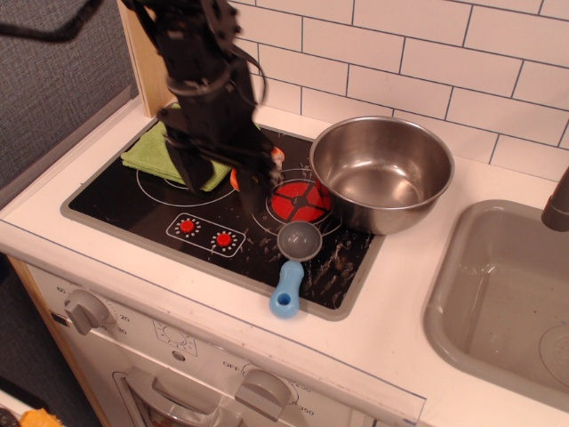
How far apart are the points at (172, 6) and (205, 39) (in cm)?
3.2
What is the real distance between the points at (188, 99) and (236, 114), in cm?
3.7
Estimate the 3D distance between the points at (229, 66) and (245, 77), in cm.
2.0
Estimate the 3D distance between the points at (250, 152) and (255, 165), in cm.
1.2
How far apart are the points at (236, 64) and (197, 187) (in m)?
0.114
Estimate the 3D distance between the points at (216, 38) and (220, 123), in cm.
6.0
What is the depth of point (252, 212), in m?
0.388
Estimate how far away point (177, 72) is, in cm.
32.7
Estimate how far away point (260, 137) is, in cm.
35.7
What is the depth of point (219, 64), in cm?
33.6
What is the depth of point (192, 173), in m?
0.412
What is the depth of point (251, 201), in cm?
37.7
